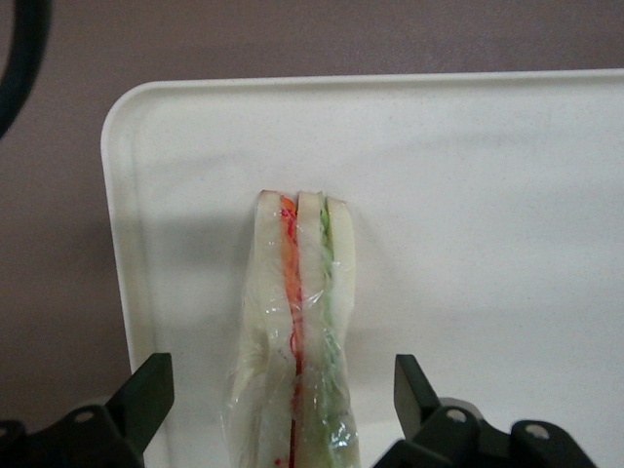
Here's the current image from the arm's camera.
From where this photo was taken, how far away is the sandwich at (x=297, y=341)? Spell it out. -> eighteen centimetres
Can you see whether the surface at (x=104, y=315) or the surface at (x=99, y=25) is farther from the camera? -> the surface at (x=104, y=315)
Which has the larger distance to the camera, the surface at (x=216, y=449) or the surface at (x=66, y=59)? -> the surface at (x=216, y=449)
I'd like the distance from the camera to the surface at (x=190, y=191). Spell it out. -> twenty centimetres
